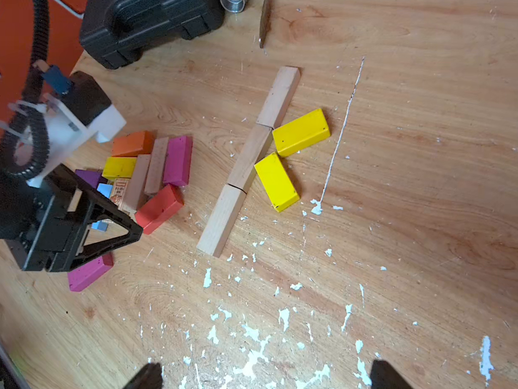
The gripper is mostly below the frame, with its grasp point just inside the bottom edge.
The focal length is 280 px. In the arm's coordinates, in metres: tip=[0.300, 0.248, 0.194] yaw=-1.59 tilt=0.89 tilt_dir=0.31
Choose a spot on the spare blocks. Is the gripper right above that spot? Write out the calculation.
Spare blocks: at (154, 168)
Going straight down, the gripper lands at: (343, 349)
Gap right in the image ≈ -0.227 m
Gap up in the image ≈ 0.202 m
Image right, in the arm's axes = (cos(yaw), sin(yaw)) = (cos(-1.59), sin(-1.59)) = (-0.019, -1.000)
Image up, in the arm's axes = (-sin(yaw), cos(yaw)) = (1.000, -0.019)
Move = gap right × image right + gap up × image up = -0.227 × (-0.019, -1.000) + 0.202 × (1.000, -0.019) = (0.206, 0.223) m
New position = tip + move = (0.300, 0.248) + (0.206, 0.223) = (0.506, 0.471) m
Distance to move = √(0.206² + 0.223²) = 0.304 m
Lined up (within 0.02 m)? 0.304 ≥ 0.02, so no
